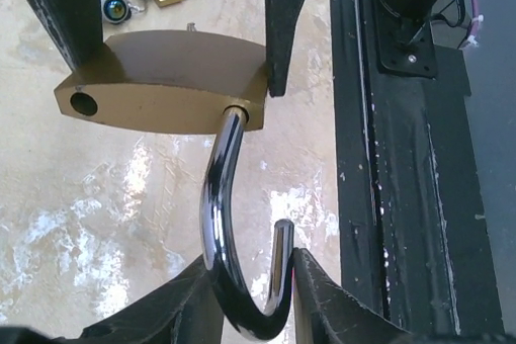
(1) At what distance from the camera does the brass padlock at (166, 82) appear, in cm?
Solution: 12.3 centimetres
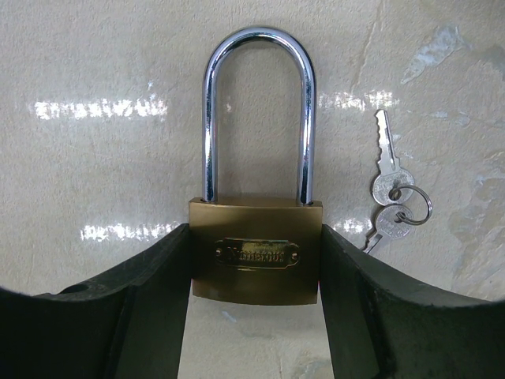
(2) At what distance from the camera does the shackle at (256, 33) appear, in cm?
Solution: 12.1 centimetres
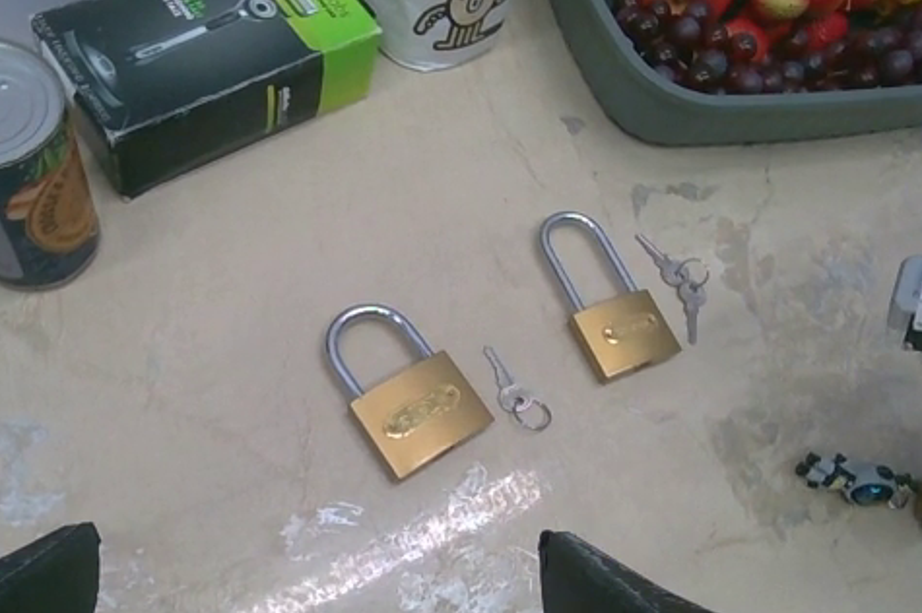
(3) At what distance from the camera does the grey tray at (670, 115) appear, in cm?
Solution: 49.0 centimetres
